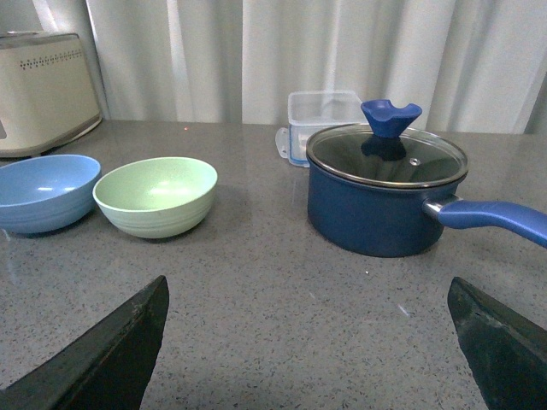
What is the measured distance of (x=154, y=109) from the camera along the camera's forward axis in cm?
77.1

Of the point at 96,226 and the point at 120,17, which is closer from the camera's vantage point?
the point at 96,226

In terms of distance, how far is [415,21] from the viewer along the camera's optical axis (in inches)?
23.69

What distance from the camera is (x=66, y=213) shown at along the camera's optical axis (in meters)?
0.378

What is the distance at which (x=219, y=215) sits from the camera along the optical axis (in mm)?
421

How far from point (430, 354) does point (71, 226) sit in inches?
15.54

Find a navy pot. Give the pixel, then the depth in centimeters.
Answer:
(376, 201), 30.3 centimeters

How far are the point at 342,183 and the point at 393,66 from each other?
46.2 centimetres

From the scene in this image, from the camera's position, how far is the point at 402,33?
2.046 ft

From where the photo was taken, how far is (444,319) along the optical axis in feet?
0.924

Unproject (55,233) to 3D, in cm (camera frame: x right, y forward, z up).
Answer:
(-25.0, 38.8, -2.8)

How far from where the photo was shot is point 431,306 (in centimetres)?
29.4

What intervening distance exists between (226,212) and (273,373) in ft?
0.743

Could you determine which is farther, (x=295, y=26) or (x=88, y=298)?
(x=295, y=26)

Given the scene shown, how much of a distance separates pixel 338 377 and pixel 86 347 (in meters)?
0.207

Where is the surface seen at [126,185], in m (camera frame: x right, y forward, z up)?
(-0.179, 0.414, 0.029)

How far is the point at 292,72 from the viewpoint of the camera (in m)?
0.691

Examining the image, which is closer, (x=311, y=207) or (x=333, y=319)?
(x=333, y=319)
